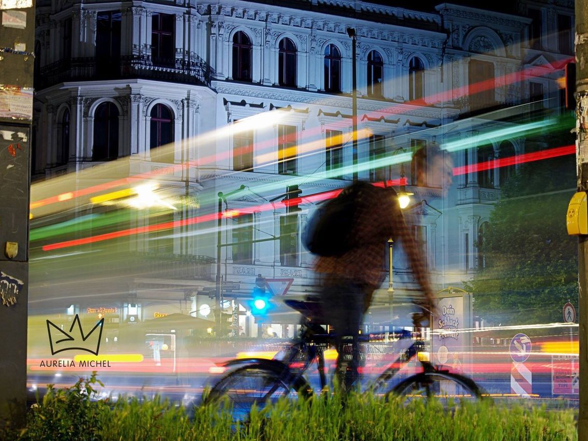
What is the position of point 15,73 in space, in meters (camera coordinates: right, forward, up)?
(-1.63, 5.46, 0.86)

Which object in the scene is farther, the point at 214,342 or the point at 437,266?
the point at 437,266

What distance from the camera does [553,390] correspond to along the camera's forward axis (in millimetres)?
16034

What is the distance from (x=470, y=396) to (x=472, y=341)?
112ft

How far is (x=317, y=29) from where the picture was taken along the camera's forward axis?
49.4 meters

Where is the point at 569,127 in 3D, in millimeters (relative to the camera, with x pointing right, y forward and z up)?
(13159, 44356, 4457)

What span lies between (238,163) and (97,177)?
7.01 metres

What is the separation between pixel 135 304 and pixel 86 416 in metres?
33.2

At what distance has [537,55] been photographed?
5394 cm

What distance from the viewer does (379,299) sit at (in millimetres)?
37332

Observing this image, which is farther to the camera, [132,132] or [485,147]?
[485,147]

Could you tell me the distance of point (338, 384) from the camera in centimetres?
638

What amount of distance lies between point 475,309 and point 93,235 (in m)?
27.4

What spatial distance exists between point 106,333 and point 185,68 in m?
25.0

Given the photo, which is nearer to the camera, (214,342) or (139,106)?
(214,342)

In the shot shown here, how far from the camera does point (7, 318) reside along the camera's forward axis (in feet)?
17.1

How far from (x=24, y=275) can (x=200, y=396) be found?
1805 mm

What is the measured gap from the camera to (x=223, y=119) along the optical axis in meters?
47.1

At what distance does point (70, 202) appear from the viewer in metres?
30.7

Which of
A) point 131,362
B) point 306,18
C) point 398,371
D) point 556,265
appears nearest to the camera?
point 398,371

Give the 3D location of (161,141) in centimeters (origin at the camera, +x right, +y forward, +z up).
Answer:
(-637, 4475, 377)

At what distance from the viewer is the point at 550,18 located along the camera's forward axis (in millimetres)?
55421

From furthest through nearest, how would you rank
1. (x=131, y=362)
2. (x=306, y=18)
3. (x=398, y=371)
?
(x=306, y=18) > (x=131, y=362) > (x=398, y=371)
